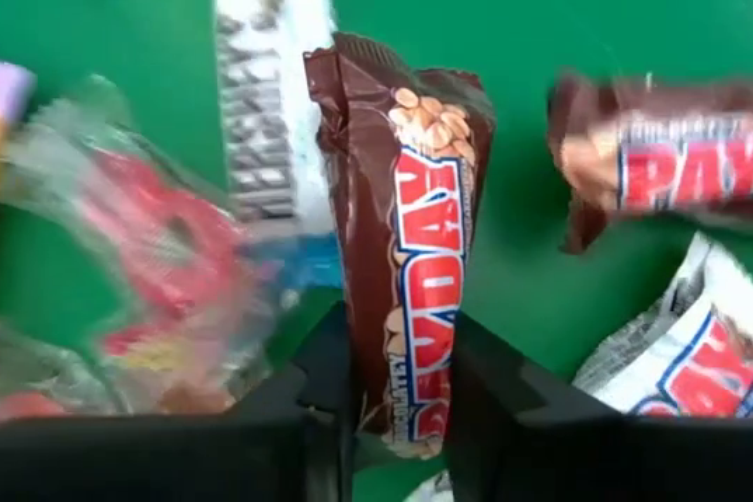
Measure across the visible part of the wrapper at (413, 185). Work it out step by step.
Real size: about 6.8 cm
Edge pixels: (393, 52), (449, 412)
Size in pixels = sqrt((449 - 393)^2 + (412 - 52)^2) = 364 px
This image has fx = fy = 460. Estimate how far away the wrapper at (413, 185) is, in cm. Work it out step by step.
Distance from the camera = focal length * real size / size in pixels = 460 * 6.8 / 364 = 8.6 cm
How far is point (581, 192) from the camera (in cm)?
9.4
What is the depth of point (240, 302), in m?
0.101
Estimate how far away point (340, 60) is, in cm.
8.0
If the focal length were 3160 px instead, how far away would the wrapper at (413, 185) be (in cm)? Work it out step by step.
Distance from the camera = focal length * real size / size in pixels = 3160 * 6.8 / 364 = 59.0 cm
